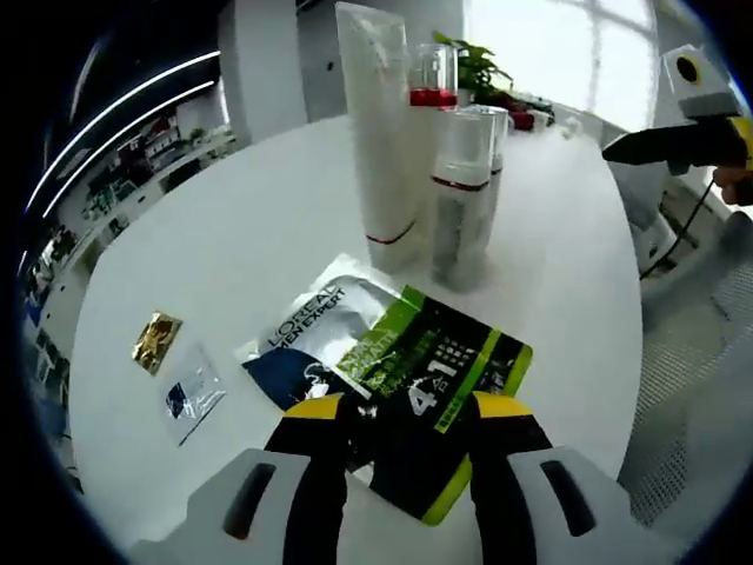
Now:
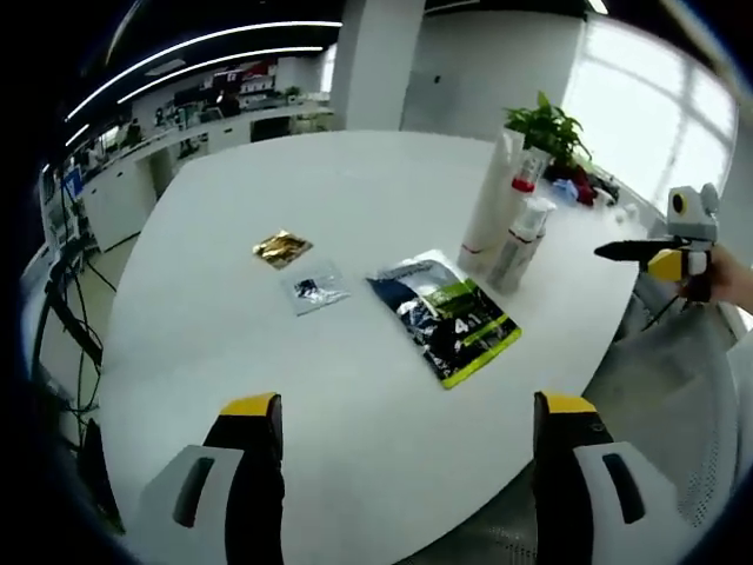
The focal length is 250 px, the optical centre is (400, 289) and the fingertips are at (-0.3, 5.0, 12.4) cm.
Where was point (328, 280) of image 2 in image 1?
[197, 376]
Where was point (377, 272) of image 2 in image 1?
[258, 341]
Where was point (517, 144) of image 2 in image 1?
[393, 34]
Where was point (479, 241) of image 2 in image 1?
[390, 220]
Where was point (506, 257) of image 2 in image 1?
[449, 227]
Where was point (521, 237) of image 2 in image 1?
[464, 182]
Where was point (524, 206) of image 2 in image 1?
[445, 124]
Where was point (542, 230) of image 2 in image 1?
[497, 159]
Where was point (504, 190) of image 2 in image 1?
[391, 109]
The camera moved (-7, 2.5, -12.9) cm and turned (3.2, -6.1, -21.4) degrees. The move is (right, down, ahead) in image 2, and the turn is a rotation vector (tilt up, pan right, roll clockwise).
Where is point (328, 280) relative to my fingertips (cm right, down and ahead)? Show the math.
Match in image 1: (197, 376)
Lens distortion: too large to triangulate
Depth ≈ 27.4 cm
Right of the camera ≈ -8.2 cm
Down from the camera ≈ -1.1 cm
From the fingertips = (right, down, depth) - fingertips = (-8.2, -1.1, 27.4) - (-0.3, 5.0, 12.4) = (-7.9, -6.1, 15.0) cm
Between the fingers? no
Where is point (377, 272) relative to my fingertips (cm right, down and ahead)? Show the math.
Match in image 1: (258, 341)
Lens distortion: too large to triangulate
Depth ≈ 29.3 cm
Right of the camera = (x - centre x) · depth / focal length = (377 - 400) · 29.3 / 250 = -2.7 cm
Down from the camera = (y - centre y) · depth / focal length = (272 - 289) · 29.3 / 250 = -2.0 cm
From the fingertips = (right, down, depth) - fingertips = (-2.7, -2.0, 29.3) - (-0.3, 5.0, 12.4) = (-2.4, -7.0, 16.9) cm
Between the fingers? no
